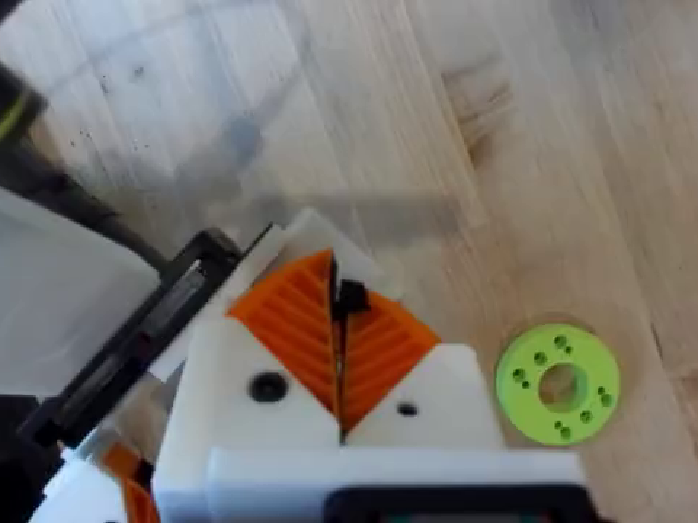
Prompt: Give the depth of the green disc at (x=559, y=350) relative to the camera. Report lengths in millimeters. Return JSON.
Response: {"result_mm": 383}

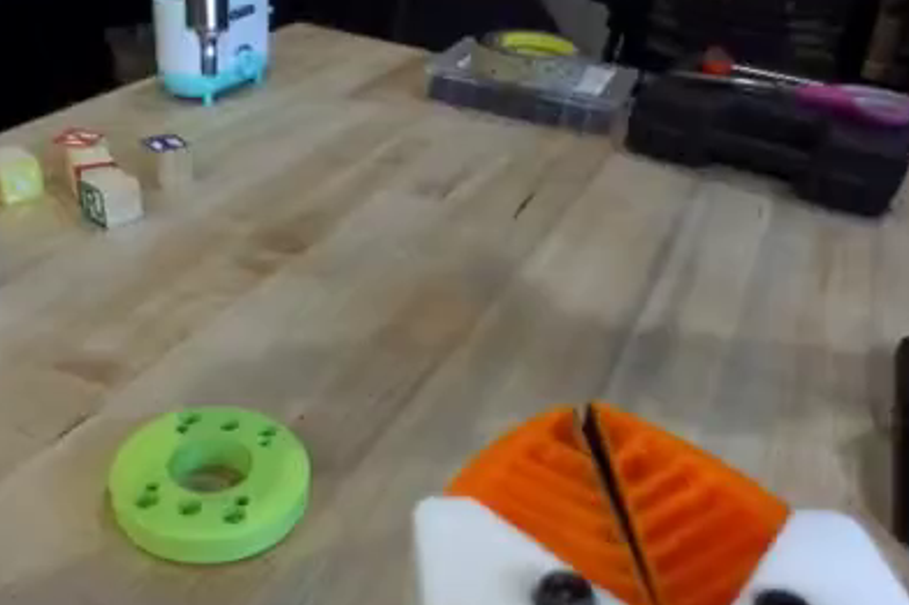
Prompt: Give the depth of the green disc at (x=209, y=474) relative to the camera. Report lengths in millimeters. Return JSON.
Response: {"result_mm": 398}

